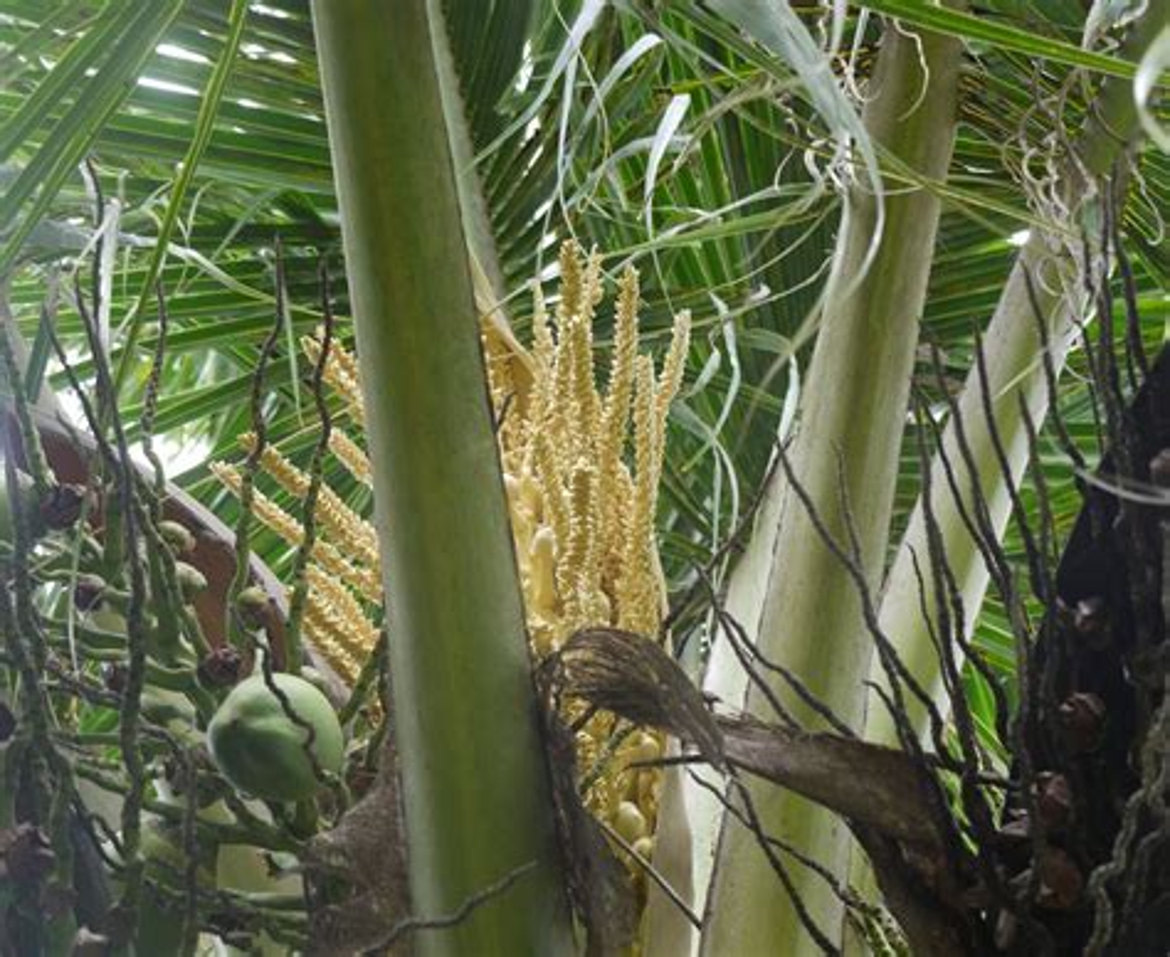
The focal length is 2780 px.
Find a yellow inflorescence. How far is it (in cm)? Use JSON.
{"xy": [549, 509], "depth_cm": 252.0}
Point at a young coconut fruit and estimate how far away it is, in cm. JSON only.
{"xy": [275, 738], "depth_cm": 205.5}
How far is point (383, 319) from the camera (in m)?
2.197
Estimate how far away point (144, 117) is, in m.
3.135
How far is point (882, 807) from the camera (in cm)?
212.9
